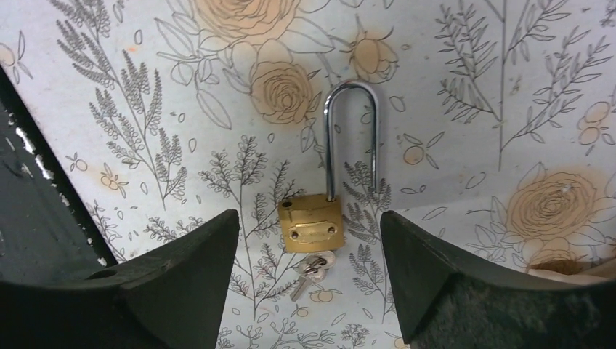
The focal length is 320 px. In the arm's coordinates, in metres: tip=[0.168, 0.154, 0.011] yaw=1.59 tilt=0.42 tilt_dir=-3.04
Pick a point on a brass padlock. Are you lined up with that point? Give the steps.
Brass padlock: at (311, 222)
Spot straight below the gripper: (309, 214)
Gap right in the image ≈ 0.001 m
Gap up in the image ≈ -0.003 m
Image right, in the arm's axes = (cos(yaw), sin(yaw)) = (cos(1.59), sin(1.59)) = (-0.019, 1.000)
Image up, in the arm's axes = (-sin(yaw), cos(yaw)) = (-1.000, -0.019)
Move = gap right × image right + gap up × image up = 0.001 × (-0.019, 1.000) + (-0.003) × (-1.000, -0.019) = (0.003, 0.001) m
Goal = tip + move = (0.168, 0.154) + (0.003, 0.001) = (0.171, 0.155) m
Length of the move = √(0.003² + 0.001²) = 0.003 m
Lined up (within 0.02 m)? 0.003 < 0.02, so yes
